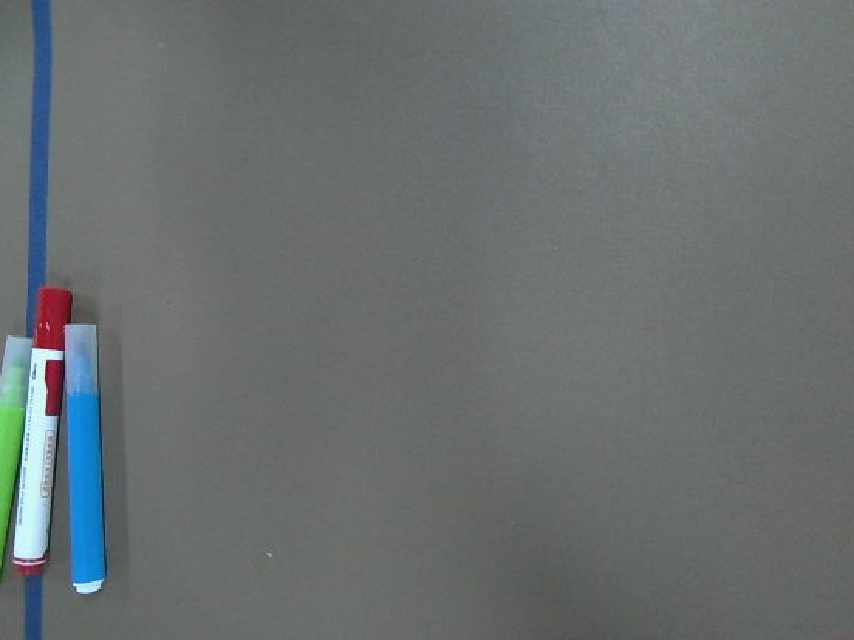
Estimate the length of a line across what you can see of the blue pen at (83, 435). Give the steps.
Real span: about 13.2 cm
Endpoints: (79, 325), (89, 592)
Span in pixels = sqrt((89 - 79)^2 + (592 - 325)^2) = 267 px
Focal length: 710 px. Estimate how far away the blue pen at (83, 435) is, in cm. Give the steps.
Depth = focal length * real span / span in pixels = 710 * 13.2 / 267 = 35.1 cm
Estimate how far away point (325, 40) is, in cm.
33.9
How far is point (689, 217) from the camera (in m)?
0.310
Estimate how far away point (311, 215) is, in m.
0.341
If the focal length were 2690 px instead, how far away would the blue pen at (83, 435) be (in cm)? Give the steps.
Depth = focal length * real span / span in pixels = 2690 * 13.2 / 267 = 133.0 cm
